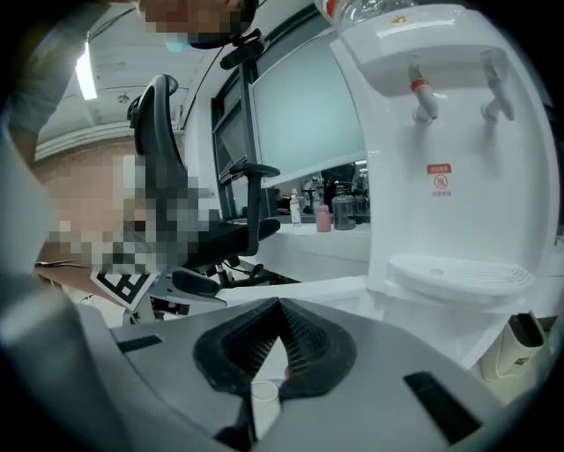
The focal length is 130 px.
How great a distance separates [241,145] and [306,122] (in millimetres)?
942

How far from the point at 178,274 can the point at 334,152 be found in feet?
3.185

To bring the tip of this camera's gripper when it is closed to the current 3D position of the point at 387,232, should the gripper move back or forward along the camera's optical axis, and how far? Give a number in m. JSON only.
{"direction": "forward", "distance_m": 0.045}

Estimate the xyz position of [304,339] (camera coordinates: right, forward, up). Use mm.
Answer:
(16, 73, -72)

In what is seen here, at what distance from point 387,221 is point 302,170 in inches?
36.12

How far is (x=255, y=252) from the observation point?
0.491m

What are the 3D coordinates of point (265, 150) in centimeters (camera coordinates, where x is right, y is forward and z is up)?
(-14.5, 116.8, 75.6)

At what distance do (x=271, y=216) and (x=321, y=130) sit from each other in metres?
0.894

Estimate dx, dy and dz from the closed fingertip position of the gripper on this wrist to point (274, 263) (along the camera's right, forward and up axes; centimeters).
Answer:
(-3.5, 76.1, -17.1)

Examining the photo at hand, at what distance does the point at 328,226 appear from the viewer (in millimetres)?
664

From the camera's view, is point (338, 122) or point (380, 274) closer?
point (380, 274)

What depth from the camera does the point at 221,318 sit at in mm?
72

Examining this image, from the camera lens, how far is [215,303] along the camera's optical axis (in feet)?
0.590

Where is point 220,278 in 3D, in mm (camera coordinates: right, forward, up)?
(-330, 677, -268)

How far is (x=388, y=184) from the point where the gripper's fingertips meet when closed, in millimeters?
182

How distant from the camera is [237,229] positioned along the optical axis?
47.9 cm

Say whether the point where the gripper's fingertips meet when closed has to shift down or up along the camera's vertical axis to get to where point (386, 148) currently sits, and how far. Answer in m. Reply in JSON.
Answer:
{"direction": "up", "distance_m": 0.155}

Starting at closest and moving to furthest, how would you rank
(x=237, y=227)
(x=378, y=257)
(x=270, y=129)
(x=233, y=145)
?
(x=378, y=257)
(x=237, y=227)
(x=270, y=129)
(x=233, y=145)

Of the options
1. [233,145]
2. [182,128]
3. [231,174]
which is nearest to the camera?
[231,174]

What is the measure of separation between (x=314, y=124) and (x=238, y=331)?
112.0cm

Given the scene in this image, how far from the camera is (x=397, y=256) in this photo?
152 millimetres

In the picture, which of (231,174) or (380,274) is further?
(231,174)

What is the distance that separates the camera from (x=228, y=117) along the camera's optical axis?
1.413 meters

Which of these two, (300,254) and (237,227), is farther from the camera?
(300,254)

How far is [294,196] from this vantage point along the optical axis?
89.1 centimetres

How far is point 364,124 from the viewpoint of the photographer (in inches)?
5.24

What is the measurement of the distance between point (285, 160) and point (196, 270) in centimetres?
101.9
